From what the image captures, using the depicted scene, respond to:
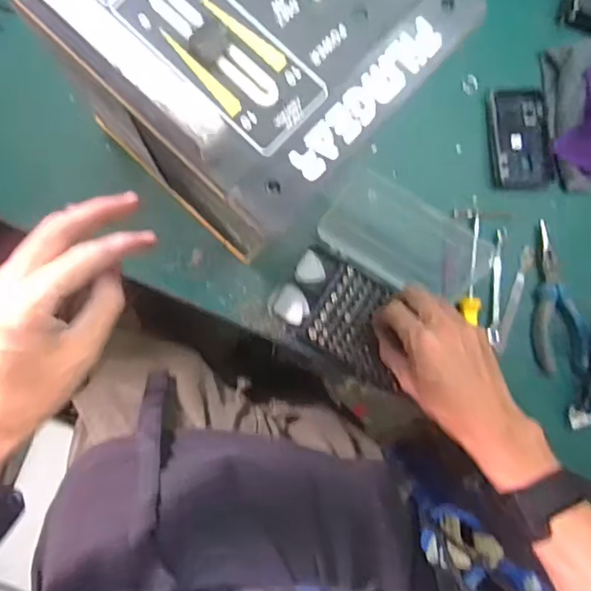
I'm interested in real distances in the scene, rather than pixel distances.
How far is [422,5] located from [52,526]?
486 millimetres

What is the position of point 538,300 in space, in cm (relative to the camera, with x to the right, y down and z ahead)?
(26.4, -0.1, 63.9)

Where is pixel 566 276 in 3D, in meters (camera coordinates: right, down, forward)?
(0.295, -0.027, 0.638)

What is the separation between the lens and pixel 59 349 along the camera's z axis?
0.315 metres

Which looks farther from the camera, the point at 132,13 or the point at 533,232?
the point at 533,232

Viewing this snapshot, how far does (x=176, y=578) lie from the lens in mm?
383

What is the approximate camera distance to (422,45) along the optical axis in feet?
0.827

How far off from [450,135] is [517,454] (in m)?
0.340

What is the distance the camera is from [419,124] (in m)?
0.621

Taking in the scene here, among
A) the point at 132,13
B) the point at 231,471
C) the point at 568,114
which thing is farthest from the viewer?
the point at 568,114

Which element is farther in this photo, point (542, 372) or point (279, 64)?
point (542, 372)

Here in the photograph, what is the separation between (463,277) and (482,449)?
205 millimetres

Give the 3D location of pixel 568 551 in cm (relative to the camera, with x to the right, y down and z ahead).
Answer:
(18.9, 17.4, 44.4)

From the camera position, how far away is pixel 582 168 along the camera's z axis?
62.1cm

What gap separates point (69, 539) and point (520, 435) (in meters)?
0.366

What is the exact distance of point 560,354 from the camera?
2.155 feet

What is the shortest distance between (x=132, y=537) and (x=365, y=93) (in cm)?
36.3

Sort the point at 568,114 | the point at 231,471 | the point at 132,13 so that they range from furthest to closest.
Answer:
the point at 568,114, the point at 231,471, the point at 132,13

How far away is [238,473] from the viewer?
18.23 inches

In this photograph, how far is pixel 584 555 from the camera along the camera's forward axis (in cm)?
44.0

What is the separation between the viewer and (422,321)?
51.8 cm

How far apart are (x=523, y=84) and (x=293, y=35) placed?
46.5 cm

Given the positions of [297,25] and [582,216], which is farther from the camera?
[582,216]
